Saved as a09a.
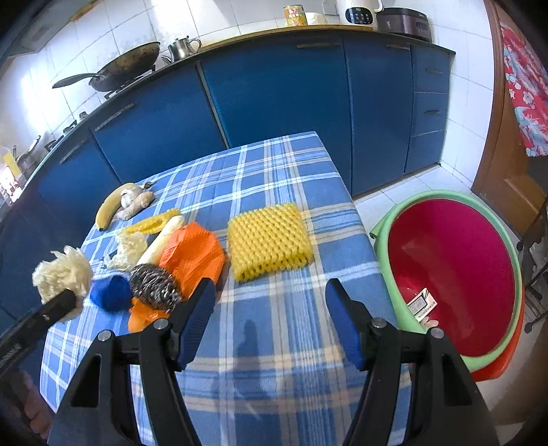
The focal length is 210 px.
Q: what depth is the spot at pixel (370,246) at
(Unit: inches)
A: 7.5
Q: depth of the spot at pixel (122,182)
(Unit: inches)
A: 22.2
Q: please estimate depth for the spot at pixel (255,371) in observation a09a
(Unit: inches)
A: 5.4
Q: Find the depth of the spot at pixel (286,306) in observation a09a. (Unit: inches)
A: 6.8
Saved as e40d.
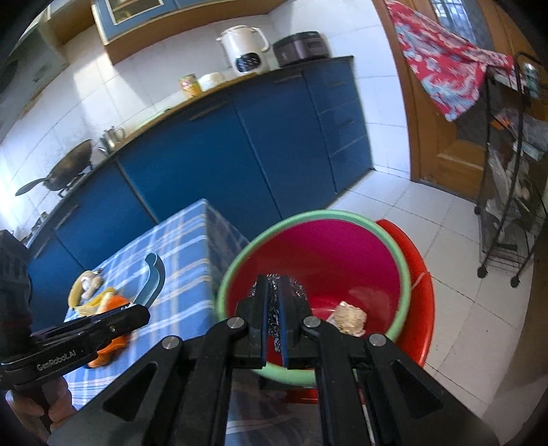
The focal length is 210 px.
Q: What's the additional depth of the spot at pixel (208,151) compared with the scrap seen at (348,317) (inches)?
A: 13.7
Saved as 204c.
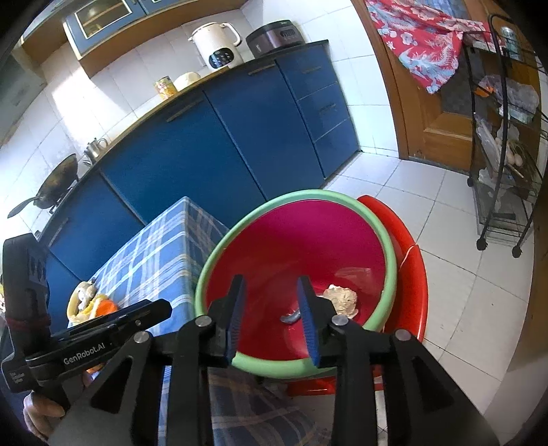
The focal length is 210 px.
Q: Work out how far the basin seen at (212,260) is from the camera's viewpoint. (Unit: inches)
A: 11.4
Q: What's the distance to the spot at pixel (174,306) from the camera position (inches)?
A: 9.0
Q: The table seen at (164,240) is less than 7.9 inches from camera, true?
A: No
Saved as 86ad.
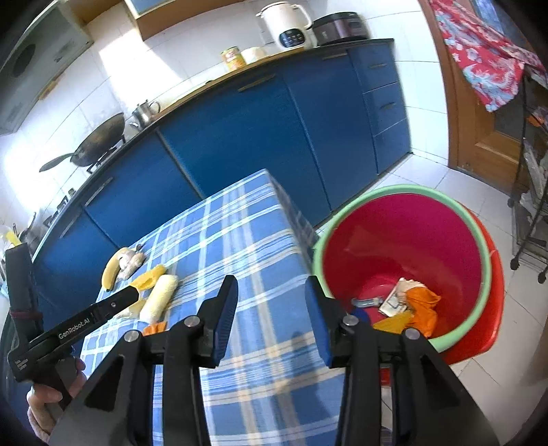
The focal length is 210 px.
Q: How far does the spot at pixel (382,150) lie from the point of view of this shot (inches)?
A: 39.1
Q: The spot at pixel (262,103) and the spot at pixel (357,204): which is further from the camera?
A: spot at pixel (262,103)
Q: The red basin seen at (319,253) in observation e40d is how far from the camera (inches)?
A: 14.1
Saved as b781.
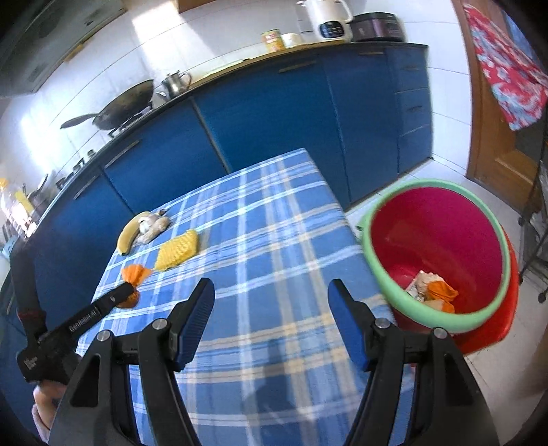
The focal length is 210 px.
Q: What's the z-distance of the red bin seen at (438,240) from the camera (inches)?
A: 12.5
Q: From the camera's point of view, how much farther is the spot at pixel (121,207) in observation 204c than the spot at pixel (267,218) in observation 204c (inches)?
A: 10.8
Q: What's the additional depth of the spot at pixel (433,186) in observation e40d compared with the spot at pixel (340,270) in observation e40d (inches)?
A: 23.0
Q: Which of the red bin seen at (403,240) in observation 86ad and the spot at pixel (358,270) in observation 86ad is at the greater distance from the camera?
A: spot at pixel (358,270) in observation 86ad
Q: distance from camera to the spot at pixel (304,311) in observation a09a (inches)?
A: 6.5
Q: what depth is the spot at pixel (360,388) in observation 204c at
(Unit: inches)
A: 1.7
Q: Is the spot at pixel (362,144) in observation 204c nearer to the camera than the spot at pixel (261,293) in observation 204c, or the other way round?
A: spot at pixel (261,293) in observation 204c
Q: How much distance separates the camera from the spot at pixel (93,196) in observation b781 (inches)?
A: 21.4
